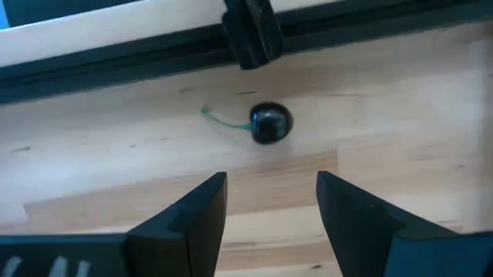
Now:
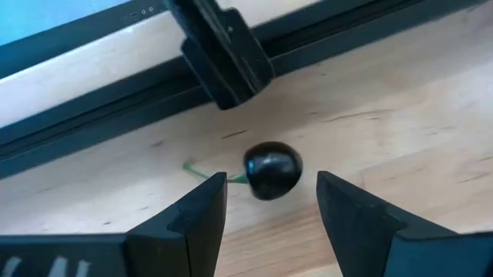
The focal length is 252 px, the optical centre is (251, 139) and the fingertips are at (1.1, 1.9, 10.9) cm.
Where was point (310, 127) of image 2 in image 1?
[306, 98]
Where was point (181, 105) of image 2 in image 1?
[209, 61]
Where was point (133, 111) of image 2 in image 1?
[169, 60]
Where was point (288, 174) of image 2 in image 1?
[281, 128]
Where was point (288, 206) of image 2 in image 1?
[277, 156]
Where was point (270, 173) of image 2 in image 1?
[267, 126]
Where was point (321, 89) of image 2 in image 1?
[319, 70]
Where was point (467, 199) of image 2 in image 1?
[412, 175]
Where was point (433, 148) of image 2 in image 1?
[395, 131]
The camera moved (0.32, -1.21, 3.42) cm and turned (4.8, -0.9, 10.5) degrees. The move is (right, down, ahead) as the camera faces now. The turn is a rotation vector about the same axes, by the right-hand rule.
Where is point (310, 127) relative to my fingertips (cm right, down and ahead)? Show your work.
In image 1: (306, 98)
Lens distortion: small
Corrected for the turn = (306, 98) rotated by (-4.8, 0.9, -10.5) degrees = (303, 110)
Parallax in y = 110 - 127 = -17 px
Pixels from centre = 110 - 139 = -29 px
Depth = (focal length × move down - pixels from centre × move ahead) / parallax = (252 × (-1.21) - (-29) × 3.42) / (-17) = (-304.92 - (-99.18)) / (-17) = -205.74 / (-17) = 12.1 cm
Right of the camera = (x - centre x) × depth / focal length = (310 - 251) × 12.1 / 252 = 2.8 cm
Down from the camera = (y - centre y) × depth / focal length = (127 - 139) × 12.1 / 252 = -0.6 cm
From the fingertips = (right, down, depth) - fingertips = (2.8, -0.6, 12.1) - (1.1, 1.9, 10.9) = (1.7, -2.5, 1.2) cm
Between the fingers? no
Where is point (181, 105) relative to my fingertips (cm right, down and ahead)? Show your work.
In image 1: (209, 61)
Lens distortion: small
Corrected for the turn = (209, 61) rotated by (-4.8, 0.9, -10.5) degrees = (203, 92)
Parallax in x = 203 - 181 = 22 px
Pixels from centre = 203 - 251 = -48 px
Depth = (focal length × move right - pixels from centre × move ahead) / parallax = (252 × 0.32 - (-48) × 3.42) / 22 = (80.64 - (-164.16)) / 22 = 244.8 / 22 = 11.1 cm
Right of the camera = (x - centre x) × depth / focal length = (181 - 251) × 11.1 / 252 = -3.1 cm
Down from the camera = (y - centre y) × depth / focal length = (105 - 139) × 11.1 / 252 = -1.5 cm
From the fingertips = (right, down, depth) - fingertips = (-3.1, -1.5, 11.1) - (1.1, 1.9, 10.9) = (-4.2, -3.4, 0.2) cm
Between the fingers? no
